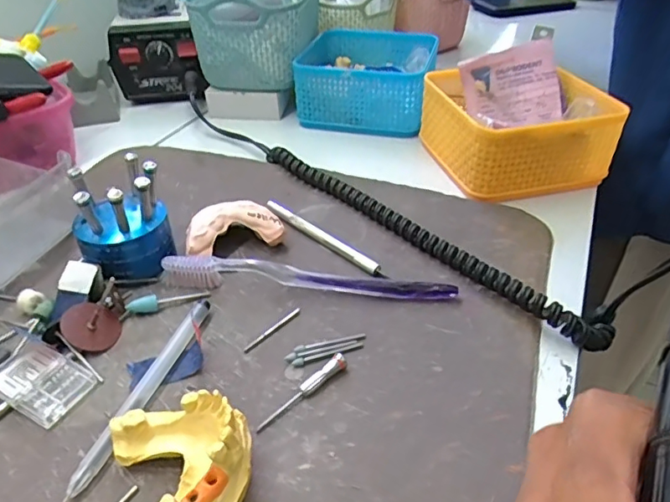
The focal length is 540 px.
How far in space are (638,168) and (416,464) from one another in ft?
1.565

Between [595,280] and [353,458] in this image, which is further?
[595,280]

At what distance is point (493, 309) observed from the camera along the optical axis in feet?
1.098

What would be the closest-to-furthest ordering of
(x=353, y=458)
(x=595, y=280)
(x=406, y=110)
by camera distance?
(x=353, y=458) → (x=406, y=110) → (x=595, y=280)

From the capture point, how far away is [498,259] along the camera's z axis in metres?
0.379

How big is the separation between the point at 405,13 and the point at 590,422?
0.629 m

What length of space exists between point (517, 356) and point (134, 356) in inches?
8.52

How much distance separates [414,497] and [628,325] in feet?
2.400

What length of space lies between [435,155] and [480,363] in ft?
0.772

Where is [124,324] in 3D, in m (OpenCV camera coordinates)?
(-0.128, 0.045, 0.329)

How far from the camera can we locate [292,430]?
26.9cm

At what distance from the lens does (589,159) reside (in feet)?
1.444

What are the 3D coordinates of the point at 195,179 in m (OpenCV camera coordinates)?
(-0.121, -0.062, 0.469)

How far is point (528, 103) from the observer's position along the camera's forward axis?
1.598 feet

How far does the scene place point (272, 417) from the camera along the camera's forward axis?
274mm

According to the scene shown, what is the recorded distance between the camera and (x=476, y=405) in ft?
0.910

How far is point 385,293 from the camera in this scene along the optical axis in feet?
1.126

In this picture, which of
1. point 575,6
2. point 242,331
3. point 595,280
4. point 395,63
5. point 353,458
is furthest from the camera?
point 575,6

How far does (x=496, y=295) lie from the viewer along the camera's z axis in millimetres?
339

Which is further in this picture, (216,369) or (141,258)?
(141,258)

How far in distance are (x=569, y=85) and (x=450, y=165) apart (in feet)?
0.452

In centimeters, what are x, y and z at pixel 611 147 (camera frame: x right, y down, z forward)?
(22.3, -8.3, 43.6)

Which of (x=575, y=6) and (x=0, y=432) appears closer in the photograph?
(x=0, y=432)
